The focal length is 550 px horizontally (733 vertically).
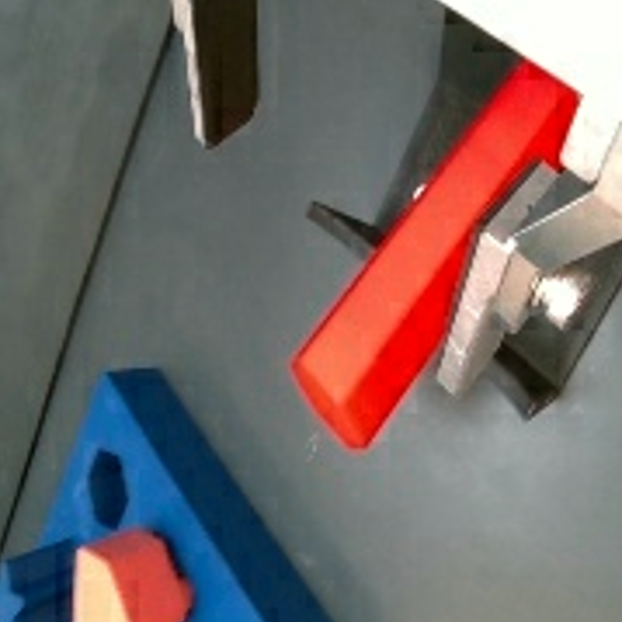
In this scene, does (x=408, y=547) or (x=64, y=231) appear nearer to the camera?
(x=408, y=547)

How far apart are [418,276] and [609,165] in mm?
117

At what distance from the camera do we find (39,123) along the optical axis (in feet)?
1.337

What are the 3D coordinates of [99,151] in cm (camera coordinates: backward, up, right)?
(-42.3, 9.4, -16.6)

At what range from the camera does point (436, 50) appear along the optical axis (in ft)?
1.007

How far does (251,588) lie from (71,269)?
0.260 m

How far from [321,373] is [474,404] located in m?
0.125

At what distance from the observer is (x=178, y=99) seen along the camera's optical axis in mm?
408

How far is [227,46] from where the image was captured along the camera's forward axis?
13.7 cm

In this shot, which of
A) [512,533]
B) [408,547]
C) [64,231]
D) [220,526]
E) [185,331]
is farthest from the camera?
[64,231]

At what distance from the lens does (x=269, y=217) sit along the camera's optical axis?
1.188ft

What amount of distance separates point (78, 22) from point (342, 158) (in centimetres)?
21.5

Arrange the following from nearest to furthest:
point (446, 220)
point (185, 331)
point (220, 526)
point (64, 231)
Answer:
1. point (446, 220)
2. point (220, 526)
3. point (185, 331)
4. point (64, 231)

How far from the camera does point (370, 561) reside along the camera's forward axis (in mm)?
319

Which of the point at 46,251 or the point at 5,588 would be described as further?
the point at 46,251

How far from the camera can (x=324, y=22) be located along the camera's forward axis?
0.344m

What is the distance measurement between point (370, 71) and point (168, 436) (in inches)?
8.58

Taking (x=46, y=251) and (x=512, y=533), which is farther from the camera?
(x=46, y=251)

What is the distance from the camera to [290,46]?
358mm

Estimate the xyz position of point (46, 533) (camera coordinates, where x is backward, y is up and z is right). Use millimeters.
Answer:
(-400, -126, -199)

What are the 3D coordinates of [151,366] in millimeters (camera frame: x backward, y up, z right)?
(-417, -32, -124)

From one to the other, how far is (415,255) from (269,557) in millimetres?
194

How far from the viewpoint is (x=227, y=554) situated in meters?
0.318
